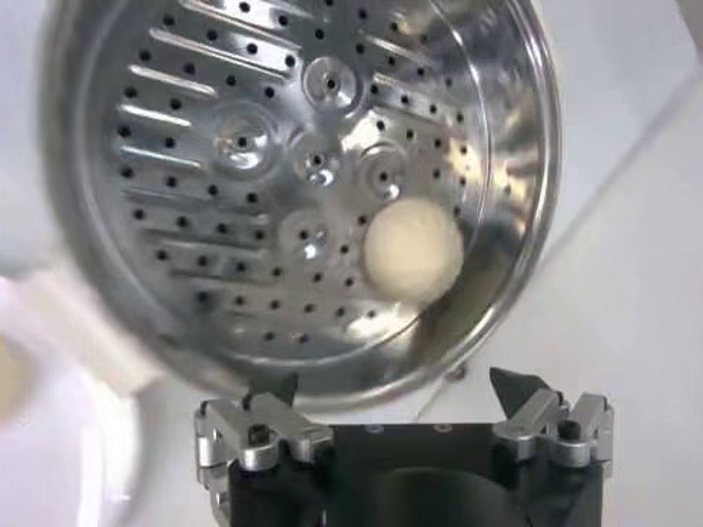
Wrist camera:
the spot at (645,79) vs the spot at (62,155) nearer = the spot at (62,155)
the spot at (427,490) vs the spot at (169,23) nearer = the spot at (427,490)
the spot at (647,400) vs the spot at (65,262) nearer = the spot at (65,262)
